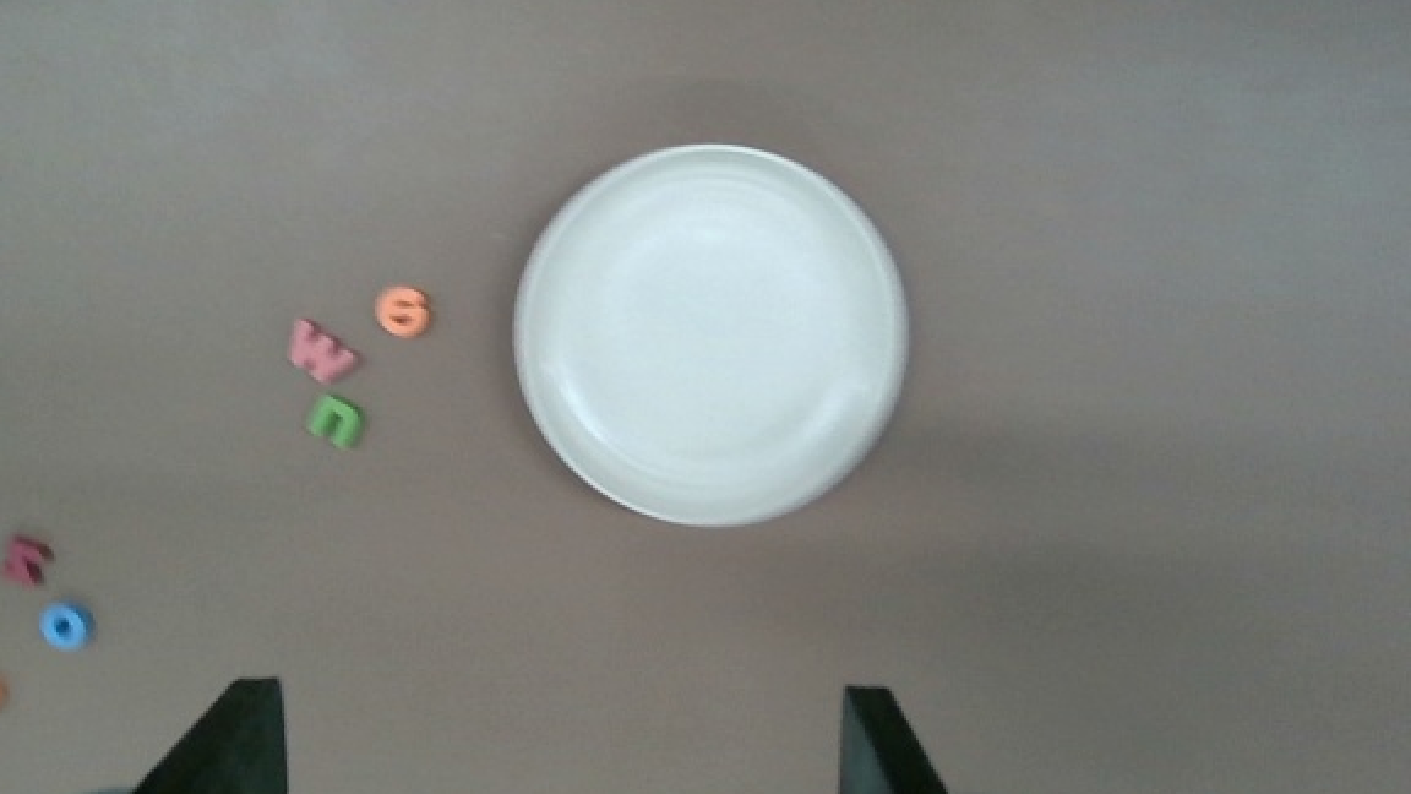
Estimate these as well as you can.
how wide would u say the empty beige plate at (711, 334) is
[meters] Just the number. 0.204
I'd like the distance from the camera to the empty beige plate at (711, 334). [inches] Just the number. 20.1
